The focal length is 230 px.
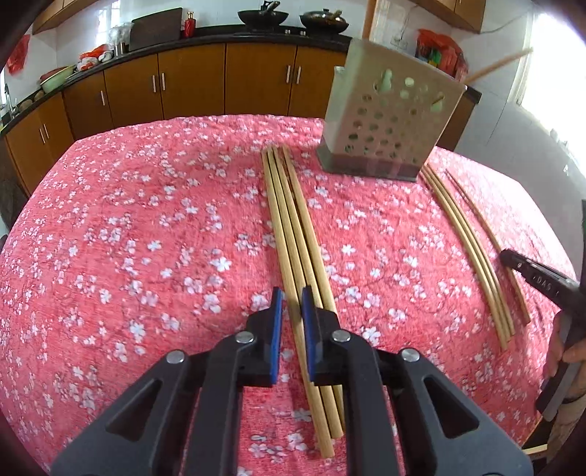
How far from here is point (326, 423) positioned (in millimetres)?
87

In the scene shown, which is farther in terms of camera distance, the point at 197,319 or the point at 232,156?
the point at 232,156

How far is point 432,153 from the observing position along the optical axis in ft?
1.093

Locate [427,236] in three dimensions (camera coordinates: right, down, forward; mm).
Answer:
(129, -2, 189)

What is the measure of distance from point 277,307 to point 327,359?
37 millimetres

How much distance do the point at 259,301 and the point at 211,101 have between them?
4.267ft

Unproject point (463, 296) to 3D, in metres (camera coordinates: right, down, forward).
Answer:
(0.150, 0.050, 0.150)

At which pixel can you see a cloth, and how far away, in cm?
(258, 244), 15.8 cm

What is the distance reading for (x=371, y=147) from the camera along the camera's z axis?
0.207 metres

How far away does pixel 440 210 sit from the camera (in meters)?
0.221

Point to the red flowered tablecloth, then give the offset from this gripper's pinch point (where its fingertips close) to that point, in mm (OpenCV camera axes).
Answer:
[146, 238], offset (-111, -35, 16)

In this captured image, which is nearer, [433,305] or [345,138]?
[433,305]

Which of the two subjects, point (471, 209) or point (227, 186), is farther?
point (471, 209)

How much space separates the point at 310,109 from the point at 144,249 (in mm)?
1345

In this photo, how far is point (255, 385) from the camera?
6.5cm

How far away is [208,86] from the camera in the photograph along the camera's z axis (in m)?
0.965

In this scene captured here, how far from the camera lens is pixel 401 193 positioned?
0.227 meters

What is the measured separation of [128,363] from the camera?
9.0cm

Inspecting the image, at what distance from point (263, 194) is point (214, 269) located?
0.270 feet

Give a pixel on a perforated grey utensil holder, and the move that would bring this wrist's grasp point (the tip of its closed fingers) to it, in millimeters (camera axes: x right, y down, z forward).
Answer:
(388,121), offset (92, -148, 51)
